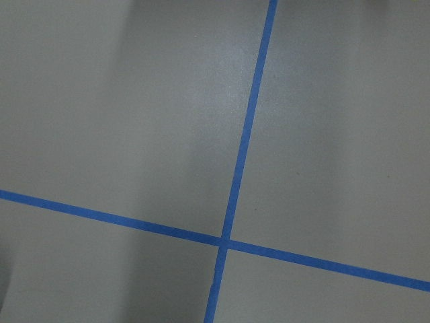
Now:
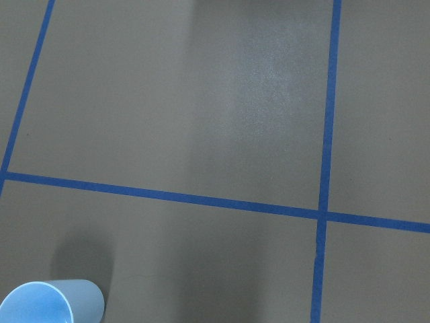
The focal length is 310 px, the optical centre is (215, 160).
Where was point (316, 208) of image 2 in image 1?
[219, 236]
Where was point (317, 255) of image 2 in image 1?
[214, 282]
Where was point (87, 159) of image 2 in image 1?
out of view
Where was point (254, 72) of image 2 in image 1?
[178, 92]
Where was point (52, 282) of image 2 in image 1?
out of view
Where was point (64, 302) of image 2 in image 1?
out of view
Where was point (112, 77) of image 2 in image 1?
[34, 82]
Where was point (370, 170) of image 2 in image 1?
[275, 202]
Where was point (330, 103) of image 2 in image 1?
[247, 131]
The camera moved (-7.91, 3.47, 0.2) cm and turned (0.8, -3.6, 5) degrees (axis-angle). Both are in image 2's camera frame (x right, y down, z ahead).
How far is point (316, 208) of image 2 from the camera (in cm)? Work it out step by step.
Match in image 1: (219, 236)
Lens distortion: small
Corrected for the turn = (219, 236) rotated by (-0.8, 3.6, -5) degrees = (245, 239)
Disparity in x = 245 - 316 = -71 px
Pixels from centre = 245 - 215 = 30 px
Depth = (focal length * move right - pixels from centre * move ahead) / disparity = (310 * (-7.91) - 30 * 0.2) / (-71) = (-2452.1 - 6) / (-71) = -2458.1 / (-71) = 34.6 cm
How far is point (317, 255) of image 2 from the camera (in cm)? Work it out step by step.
Match in image 1: (214, 282)
Lens distortion: small
Corrected for the turn = (214, 282) rotated by (-0.8, 3.6, -5) degrees = (244, 286)
Disparity in x = 244 - 317 = -73 px
Pixels from centre = 244 - 215 = 29 px
Depth = (focal length * move right - pixels from centre * move ahead) / disparity = (310 * (-7.91) - 29 * 0.2) / (-73) = (-2452.1 - 5.8) / (-73) = -2457.9 / (-73) = 33.7 cm
